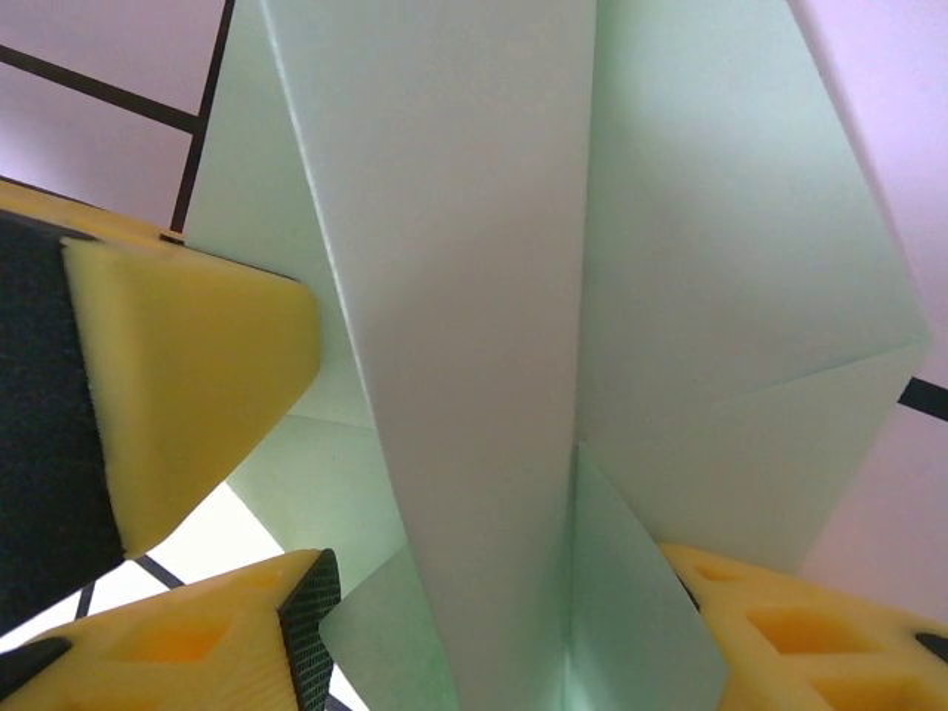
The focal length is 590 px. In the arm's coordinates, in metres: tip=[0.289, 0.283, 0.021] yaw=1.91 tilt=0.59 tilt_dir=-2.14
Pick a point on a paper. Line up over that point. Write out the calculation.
Paper: pixel (643, 651)
Where the gripper would land: (507, 557)
Gap right in the image ≈ 0.026 m
Gap up in the image ≈ -0.006 m
Image right, in the arm's axes = (cos(yaw), sin(yaw)) = (cos(1.91), sin(1.91)) = (-0.333, 0.943)
Image up, in the arm's axes = (-sin(yaw), cos(yaw)) = (-0.943, -0.333)
Move = gap right * image right + gap up * image up = 0.026 * (-0.333, 0.943) + (-0.006) * (-0.943, -0.333) = (-0.003, 0.027) m
New position = tip + move = (0.289, 0.283) + (-0.003, 0.027) = (0.286, 0.310) m
Distance to move = sqrt((-0.003)^2 + 0.027^2) = 0.027 m
Lined up before moving (within 0.02 m)? 0.027 >= 0.02, so no
